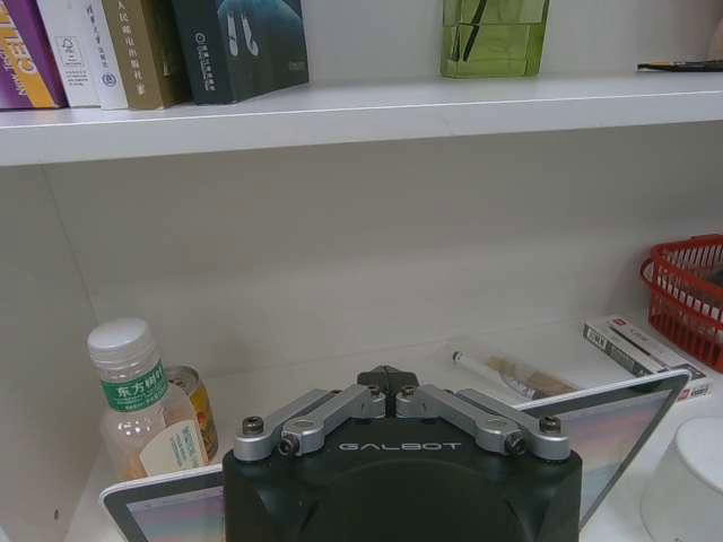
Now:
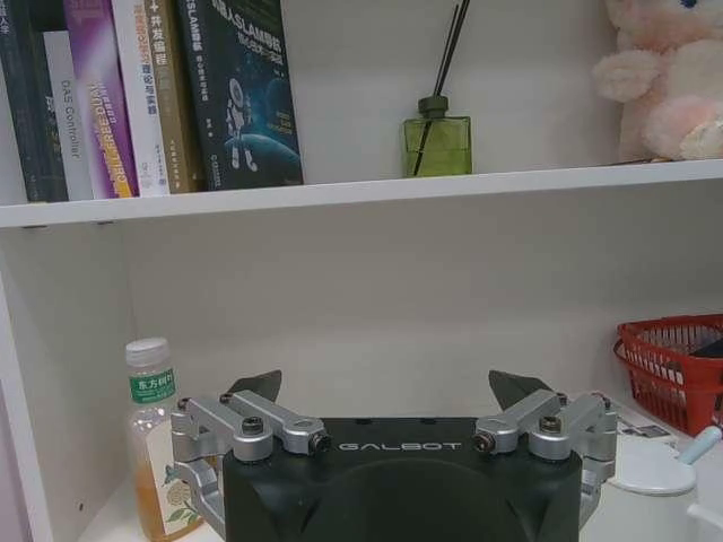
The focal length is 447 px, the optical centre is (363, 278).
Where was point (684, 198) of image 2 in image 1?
out of view
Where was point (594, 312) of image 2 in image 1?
[628, 231]
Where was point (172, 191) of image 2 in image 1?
[132, 103]
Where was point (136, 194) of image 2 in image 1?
[62, 101]
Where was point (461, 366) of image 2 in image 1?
[481, 293]
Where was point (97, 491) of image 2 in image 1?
[72, 486]
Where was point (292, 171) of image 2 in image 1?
[295, 47]
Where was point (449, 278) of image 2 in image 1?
[481, 195]
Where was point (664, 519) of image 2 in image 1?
out of view
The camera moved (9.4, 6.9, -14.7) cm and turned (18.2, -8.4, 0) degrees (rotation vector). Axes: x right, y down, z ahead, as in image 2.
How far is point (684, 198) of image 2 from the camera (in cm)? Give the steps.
Match in image 1: out of view, so can't triangulate
Estimated depth ≈ 68.0 cm
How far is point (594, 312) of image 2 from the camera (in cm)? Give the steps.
Match in image 1: (628, 231)
Lens distortion: small
With the camera's turn undone = (628, 231) rotated by (-18.2, 8.4, 0) degrees = (732, 378)
Shift in x = 732 − 594 = 138 px
Pixels from centre = 732 − 363 = 369 px
Depth = (focal length × move right − pixels from centre × move ahead) / shift = (447 × 9.4 − 369 × (-14.7)) / 138 = (4201.8 − (-5424.3)) / 138 = 9626.1 / 138 = 69.8 cm
